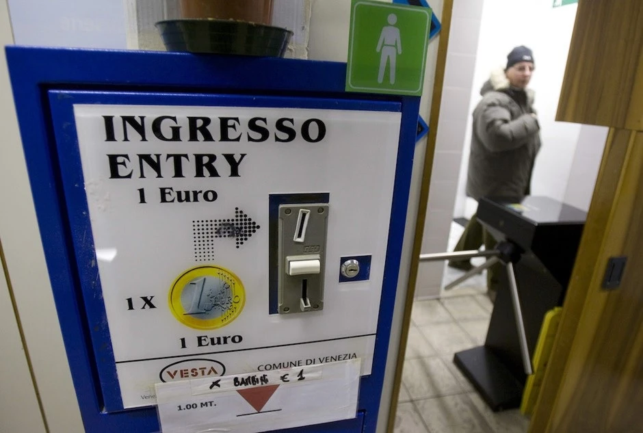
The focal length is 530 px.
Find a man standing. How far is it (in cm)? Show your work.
Position in the image: (502, 148)
Edges: (490, 296), (520, 46)
Span in the image = sqrt((520 - 490)^2 + (296 - 46)^2) = 252 px
Real span ≈ 140.0 cm
Distance = focal length * real span / span in the image = 530 * 140.0 / 252 = 294.4 cm
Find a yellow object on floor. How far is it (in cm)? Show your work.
Position in the image: (540, 360)
Edges: (525, 414), (557, 306)
Span in the image = sqrt((557 - 525)^2 + (414 - 306)^2) = 113 px
Real span ≈ 40.2 cm
Distance = focal length * real span / span in the image = 530 * 40.2 / 113 = 188.5 cm
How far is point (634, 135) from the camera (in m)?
1.384
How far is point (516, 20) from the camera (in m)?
3.708
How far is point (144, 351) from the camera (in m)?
1.123
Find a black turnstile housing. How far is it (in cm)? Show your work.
Position in the image: (533, 282)
Edges: (490, 405), (548, 198)
Span in the image = sqrt((548 - 490)^2 + (405 - 198)^2) = 215 px
Real span ≈ 91.4 cm
Distance = focal length * real span / span in the image = 530 * 91.4 / 215 = 225.3 cm
